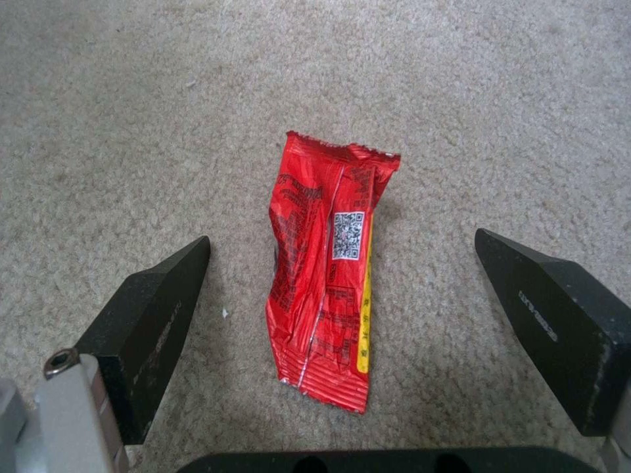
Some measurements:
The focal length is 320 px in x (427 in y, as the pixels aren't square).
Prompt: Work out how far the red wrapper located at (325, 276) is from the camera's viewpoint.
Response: 10.8 cm

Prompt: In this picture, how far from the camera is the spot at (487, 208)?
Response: 13.8 cm

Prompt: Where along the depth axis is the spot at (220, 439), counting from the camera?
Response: 10.3 cm

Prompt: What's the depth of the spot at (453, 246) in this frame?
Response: 13.0 cm

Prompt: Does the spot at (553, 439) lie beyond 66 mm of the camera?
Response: yes

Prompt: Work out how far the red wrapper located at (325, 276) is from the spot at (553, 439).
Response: 8.6 cm

